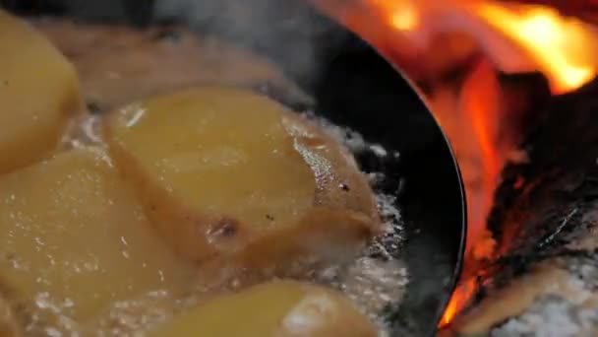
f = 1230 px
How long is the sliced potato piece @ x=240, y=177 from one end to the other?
~63 mm
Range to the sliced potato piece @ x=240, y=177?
~270 mm
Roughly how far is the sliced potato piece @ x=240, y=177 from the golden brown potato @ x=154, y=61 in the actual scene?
~65 mm
